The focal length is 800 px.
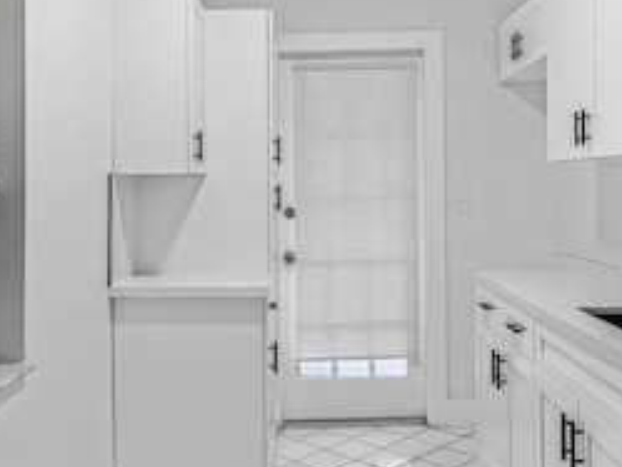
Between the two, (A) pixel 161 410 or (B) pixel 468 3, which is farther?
(B) pixel 468 3

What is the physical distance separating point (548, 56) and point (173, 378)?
1.98 m

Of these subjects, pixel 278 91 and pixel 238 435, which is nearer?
pixel 238 435

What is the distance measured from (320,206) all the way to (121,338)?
4.96 feet

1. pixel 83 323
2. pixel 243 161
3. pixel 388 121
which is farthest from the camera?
pixel 388 121

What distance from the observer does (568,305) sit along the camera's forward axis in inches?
99.3

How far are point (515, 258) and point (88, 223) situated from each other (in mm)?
2254

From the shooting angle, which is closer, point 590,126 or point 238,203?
point 590,126

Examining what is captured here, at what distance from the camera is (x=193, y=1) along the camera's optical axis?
329cm

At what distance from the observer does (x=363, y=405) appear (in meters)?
4.33

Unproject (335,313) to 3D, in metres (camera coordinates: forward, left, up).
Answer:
(4.35, -0.13, -0.42)

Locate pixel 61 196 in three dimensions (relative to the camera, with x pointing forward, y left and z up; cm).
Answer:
(254, 79, 12)

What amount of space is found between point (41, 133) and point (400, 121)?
2.31 metres

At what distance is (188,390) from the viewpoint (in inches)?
125

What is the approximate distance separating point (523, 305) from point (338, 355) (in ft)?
5.96

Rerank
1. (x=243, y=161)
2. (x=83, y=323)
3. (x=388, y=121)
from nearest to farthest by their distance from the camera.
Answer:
(x=83, y=323) < (x=243, y=161) < (x=388, y=121)

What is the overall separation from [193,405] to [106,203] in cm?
86

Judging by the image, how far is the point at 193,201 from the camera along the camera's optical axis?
3651 millimetres

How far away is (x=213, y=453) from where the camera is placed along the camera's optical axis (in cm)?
318

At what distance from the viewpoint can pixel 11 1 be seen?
2215 millimetres

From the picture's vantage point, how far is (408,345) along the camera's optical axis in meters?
4.36

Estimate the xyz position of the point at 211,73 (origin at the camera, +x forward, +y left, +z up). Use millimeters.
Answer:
(3563, 448, 718)

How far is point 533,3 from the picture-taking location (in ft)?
11.4
